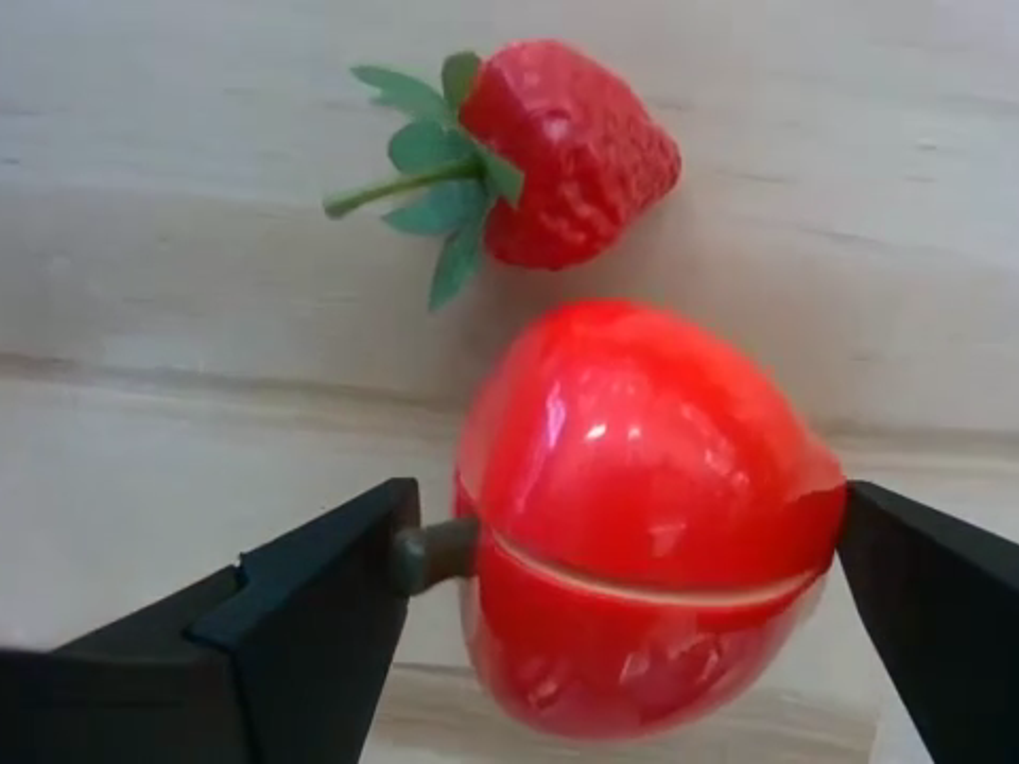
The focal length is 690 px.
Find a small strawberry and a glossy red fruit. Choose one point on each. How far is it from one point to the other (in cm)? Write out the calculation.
Small strawberry: at (536, 151), depth: about 9.1 cm
Glossy red fruit: at (654, 484), depth: about 8.3 cm
Gap across the image: about 4.5 cm
Depth gap = 9.1 - 8.3 = 0.8 cm
Straight-line distance = sqrt(gap across the image^2 + depth gap^2) = sqrt(4.5^2 + 0.8^2) = 4.6 cm
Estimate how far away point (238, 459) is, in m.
0.130
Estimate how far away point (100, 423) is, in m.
0.129
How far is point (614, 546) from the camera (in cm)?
8.3
